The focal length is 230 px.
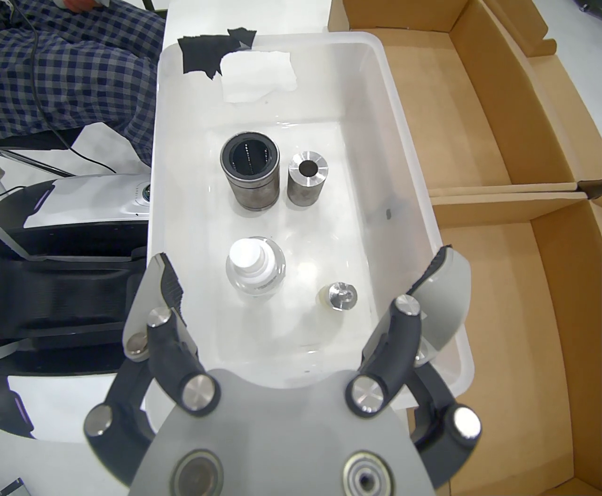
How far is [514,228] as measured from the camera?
25.6 centimetres

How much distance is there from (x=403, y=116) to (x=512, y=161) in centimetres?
22.4

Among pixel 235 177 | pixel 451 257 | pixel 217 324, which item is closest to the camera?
pixel 451 257

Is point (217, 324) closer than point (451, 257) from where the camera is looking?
No

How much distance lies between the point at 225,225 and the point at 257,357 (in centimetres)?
14.1

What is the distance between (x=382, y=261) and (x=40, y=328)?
67.9cm

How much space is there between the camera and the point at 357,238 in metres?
0.25

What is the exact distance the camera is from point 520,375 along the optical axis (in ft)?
0.71

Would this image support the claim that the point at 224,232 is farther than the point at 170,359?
Yes

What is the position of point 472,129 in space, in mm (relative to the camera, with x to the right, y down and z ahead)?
(251, -151, 289)

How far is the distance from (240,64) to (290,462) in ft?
0.86

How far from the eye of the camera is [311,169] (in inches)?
8.41

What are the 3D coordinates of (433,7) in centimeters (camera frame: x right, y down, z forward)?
(21.9, -35.0, 30.2)

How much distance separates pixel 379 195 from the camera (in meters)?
0.22

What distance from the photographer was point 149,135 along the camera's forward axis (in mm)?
436

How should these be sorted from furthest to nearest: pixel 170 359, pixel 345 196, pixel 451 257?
pixel 345 196, pixel 451 257, pixel 170 359

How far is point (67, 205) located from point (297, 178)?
57.5 cm

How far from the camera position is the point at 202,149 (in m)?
0.27

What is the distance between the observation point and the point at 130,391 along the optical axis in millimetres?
73

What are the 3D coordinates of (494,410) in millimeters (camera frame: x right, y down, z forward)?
(213, 177, 207)

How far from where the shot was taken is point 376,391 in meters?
0.06

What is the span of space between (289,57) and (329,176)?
0.404 ft
